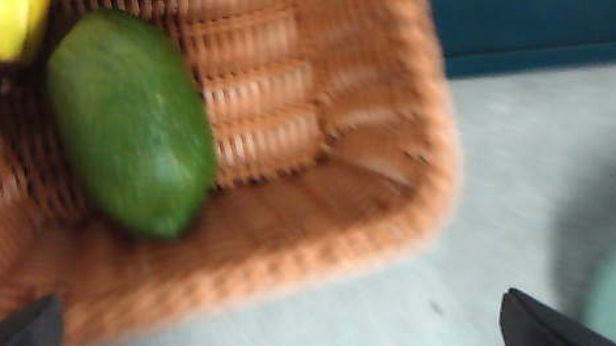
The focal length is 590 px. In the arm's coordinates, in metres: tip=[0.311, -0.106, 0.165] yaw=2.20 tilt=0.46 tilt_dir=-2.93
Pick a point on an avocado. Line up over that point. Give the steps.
Avocado: pixel (131, 119)
Going straight down, the gripper lands at: (240, 266)
Gap right in the image ≈ -0.036 m
Gap up in the image ≈ 0.051 m
Image right, in the arm's axes = (cos(yaw), sin(yaw)) = (cos(2.20), sin(2.20)) = (-0.589, 0.808)
Image up, in the arm's axes = (-sin(yaw), cos(yaw)) = (-0.808, -0.589)
Move = gap right · image right + gap up · image up = -0.036 · (-0.589, 0.808) + 0.051 · (-0.808, -0.589) = (-0.020, -0.059) m
Goal = tip + move = (0.311, -0.106) + (-0.020, -0.059) = (0.291, -0.165) m
Length of the move = √((-0.020)² + (-0.059)²) = 0.062 m
Lined up to begin with (within 0.02 m)? 0.062 ≥ 0.02, so no
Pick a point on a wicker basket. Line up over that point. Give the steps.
Wicker basket: pixel (308, 41)
Going straight down, the gripper lands at: (240, 266)
Gap right in the image ≈ 0.037 m
Gap up in the image ≈ 0.095 m
Image right, in the arm's axes = (cos(yaw), sin(yaw)) = (cos(2.20), sin(2.20)) = (-0.589, 0.808)
Image up, in the arm's axes = (-sin(yaw), cos(yaw)) = (-0.808, -0.589)
Move = gap right · image right + gap up · image up = 0.037 · (-0.589, 0.808) + 0.095 · (-0.808, -0.589) = (-0.099, -0.026) m
Goal = tip + move = (0.311, -0.106) + (-0.099, -0.026) = (0.212, -0.132) m
Length of the move = √((-0.099)² + (-0.026)²) = 0.102 m
Lined up to begin with (within 0.02 m)? 0.102 ≥ 0.02, so no
